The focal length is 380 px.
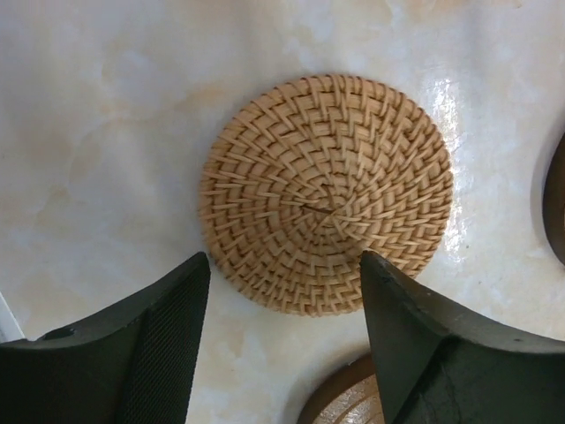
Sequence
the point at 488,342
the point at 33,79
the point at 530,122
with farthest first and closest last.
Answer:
the point at 530,122
the point at 33,79
the point at 488,342

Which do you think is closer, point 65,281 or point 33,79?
point 33,79

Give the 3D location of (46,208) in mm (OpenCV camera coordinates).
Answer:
(-87, -1, 139)

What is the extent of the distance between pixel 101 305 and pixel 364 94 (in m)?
0.13

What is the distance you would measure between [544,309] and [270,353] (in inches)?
5.22

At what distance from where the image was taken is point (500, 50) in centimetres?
13.8

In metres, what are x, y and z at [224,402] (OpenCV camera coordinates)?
(-0.027, 0.089, 0.178)

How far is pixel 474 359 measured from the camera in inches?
2.45

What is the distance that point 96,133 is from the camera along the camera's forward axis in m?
0.13

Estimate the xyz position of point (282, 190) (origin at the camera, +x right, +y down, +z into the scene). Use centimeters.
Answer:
(0.0, -0.8, 14.1)

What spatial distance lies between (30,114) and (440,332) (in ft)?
0.46

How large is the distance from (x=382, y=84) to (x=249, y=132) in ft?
0.17

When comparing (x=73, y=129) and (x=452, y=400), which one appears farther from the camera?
(x=73, y=129)

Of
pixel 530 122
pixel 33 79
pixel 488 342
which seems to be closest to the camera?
pixel 488 342

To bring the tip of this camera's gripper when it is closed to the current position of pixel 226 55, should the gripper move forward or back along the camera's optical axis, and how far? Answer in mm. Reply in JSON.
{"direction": "back", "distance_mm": 21}

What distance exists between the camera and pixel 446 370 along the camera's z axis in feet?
0.24

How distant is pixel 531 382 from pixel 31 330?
174 mm

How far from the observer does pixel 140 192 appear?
141 mm

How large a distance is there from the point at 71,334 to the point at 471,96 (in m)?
0.15

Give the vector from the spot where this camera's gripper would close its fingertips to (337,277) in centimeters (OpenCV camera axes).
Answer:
(2.2, 0.8, 0.7)

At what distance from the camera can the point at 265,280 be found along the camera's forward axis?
0.15m

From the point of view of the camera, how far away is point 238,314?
0.533 ft

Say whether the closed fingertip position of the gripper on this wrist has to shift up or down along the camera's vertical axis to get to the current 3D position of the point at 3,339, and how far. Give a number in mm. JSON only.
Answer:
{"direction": "down", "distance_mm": 33}

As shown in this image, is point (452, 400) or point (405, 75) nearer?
point (452, 400)

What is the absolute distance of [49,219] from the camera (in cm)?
14.1

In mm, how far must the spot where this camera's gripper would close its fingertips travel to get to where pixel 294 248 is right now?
6

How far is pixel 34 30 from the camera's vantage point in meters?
0.12
